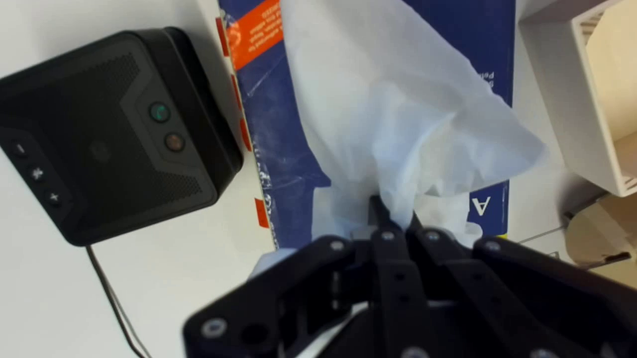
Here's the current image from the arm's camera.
Q: What's the length of the vector from the white paper towel at x=368, y=94 to the spot at x=65, y=65 in millimeters? Roughly is fine. Don't use digits.
A: one hundred eighty-eight millimetres
Q: Please estimate how far the spot at x=220, y=88 lies from the spot at x=286, y=122. (Unit: millimeters) Roughly is fine. Don't use digits.
A: seventy-three millimetres
Q: How far back from the lens is the white paper towel at x=368, y=94 in millimeters? Roughly is fine. Don't use digits.
A: one hundred sixty-three millimetres
Q: Distance of the spot at x=220, y=88 from the lens in millimeters? Roughly is fine. Don't use digits.
A: two hundred ninety-three millimetres
Q: Is the spot at x=268, y=134 in excess of 600 millimetres from the lens? Return a boolean.
A: false
Q: What's the distance from my viewpoint to the spot at x=25, y=117 in millimeters? Roughly is fine. Don't use digits.
A: two hundred thirty-five millimetres
Q: In terms of distance to the camera, which is greater: the spot at x=286, y=122 or the spot at x=519, y=303?
A: the spot at x=286, y=122
Q: What is the distance between the camera and the spot at x=65, y=65 in millimeters? Roughly is fine. Don't use digits.
A: two hundred twenty-two millimetres
